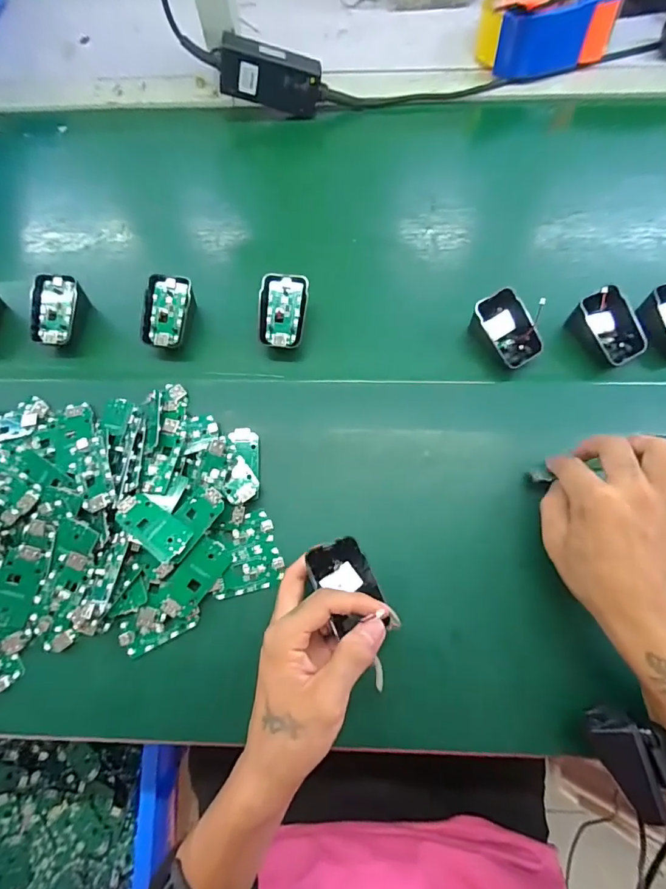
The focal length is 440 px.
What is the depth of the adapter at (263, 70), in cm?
51.8
